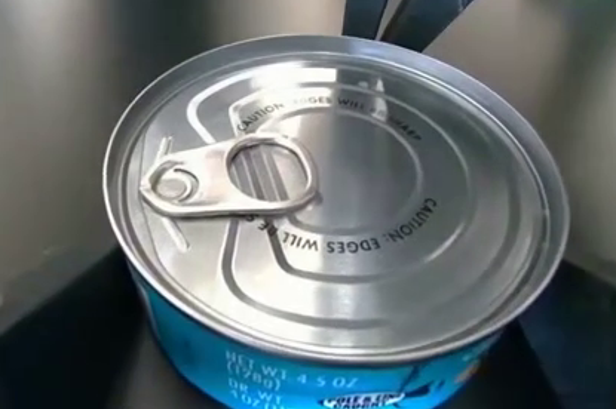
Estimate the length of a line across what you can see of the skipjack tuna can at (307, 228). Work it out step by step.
Real span ≈ 7.4 cm
Edges: (115, 228), (566, 228)
Apparent span = 566 - 115 = 451 px
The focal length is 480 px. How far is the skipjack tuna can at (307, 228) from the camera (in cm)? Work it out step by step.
Depth = focal length × real span / apparent span = 480 × 7.4 / 451 = 7.9 cm
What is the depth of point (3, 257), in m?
0.106
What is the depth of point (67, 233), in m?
0.112
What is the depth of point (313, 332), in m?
0.066
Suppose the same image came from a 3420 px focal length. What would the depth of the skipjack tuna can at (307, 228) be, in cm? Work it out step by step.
Depth = focal length × real span / apparent span = 3420 × 7.4 / 451 = 56.1 cm
